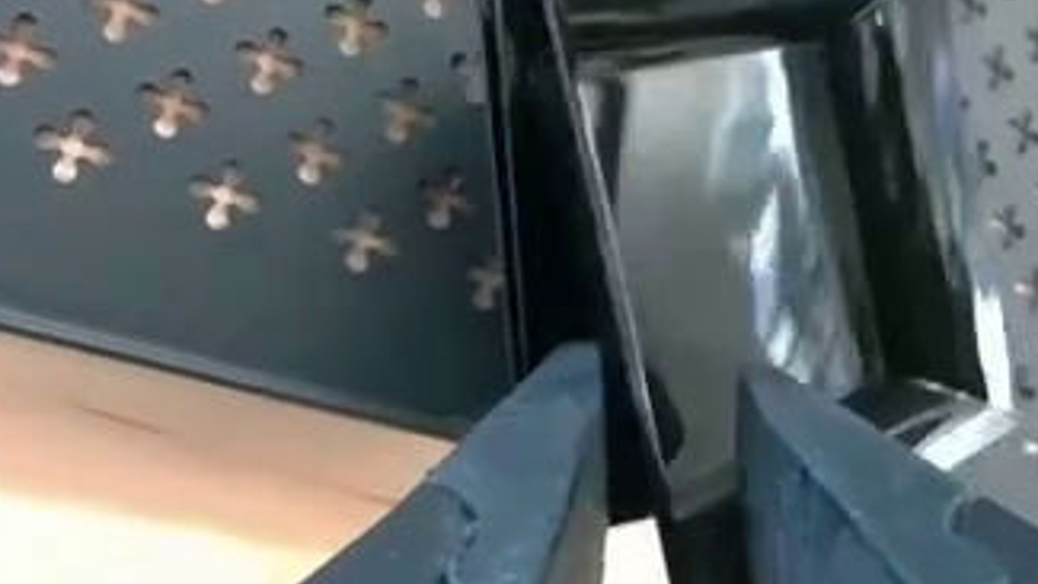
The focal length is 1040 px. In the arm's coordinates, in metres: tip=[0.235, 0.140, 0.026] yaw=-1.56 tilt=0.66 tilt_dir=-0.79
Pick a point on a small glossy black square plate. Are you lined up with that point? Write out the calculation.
Small glossy black square plate: at (777, 234)
Spot straight below the gripper: (648, 403)
Gap right in the picture: about 0.019 m
Gap up in the picture: about 0.019 m
Picture right, in the arm's axes = (cos(yaw), sin(yaw)) = (cos(-1.56), sin(-1.56)) = (0.011, -1.000)
Picture up, in the arm's axes = (-sin(yaw), cos(yaw)) = (1.000, 0.011)
Move = gap right * picture right + gap up * picture up = 0.019 * (0.011, -1.000) + 0.019 * (1.000, 0.011) = (0.019, -0.019) m
New position = tip + move = (0.235, 0.140) + (0.019, -0.019) = (0.254, 0.121) m
Distance to move = sqrt(0.019^2 + (-0.019)^2) = 0.027 m
Lined up (within 0.02 m)? 0.027 >= 0.02, so no
